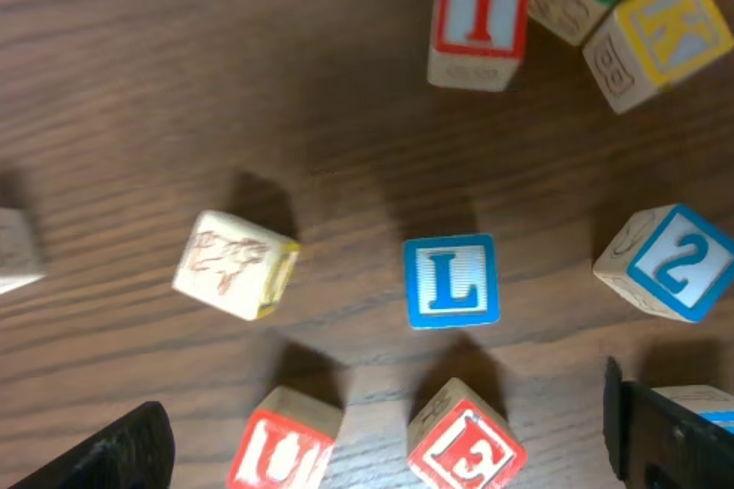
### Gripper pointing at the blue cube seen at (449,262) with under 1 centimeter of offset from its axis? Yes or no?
no

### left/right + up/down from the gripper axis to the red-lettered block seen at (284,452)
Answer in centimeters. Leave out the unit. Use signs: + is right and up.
(-3.3, -5.5)

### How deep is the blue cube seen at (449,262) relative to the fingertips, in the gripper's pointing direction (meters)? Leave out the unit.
0.074

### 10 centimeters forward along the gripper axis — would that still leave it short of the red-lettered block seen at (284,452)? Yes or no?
no

